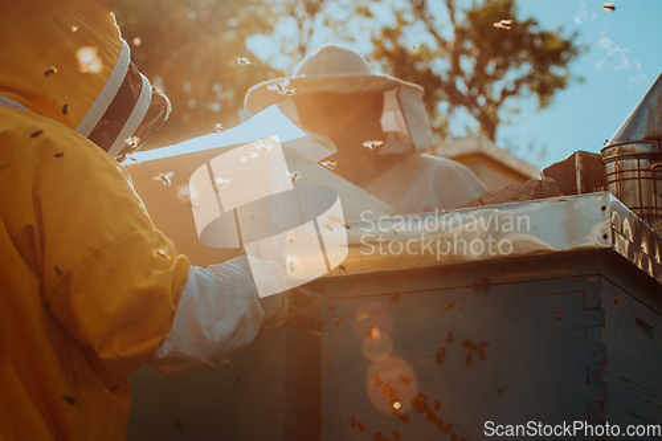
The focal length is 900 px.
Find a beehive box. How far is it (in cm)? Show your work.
Location: (236, 395)
Edge pixels: (130, 419), (319, 376)
Apparent size = √((319 - 130)² + (419 - 376)²) = 194 px
Actual size ≈ 33.0 cm
Distance = focal length · actual size / apparent size = 900 · 33.0 / 194 = 153.1 cm
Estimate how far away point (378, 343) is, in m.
1.433
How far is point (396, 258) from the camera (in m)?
1.425
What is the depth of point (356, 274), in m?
1.460
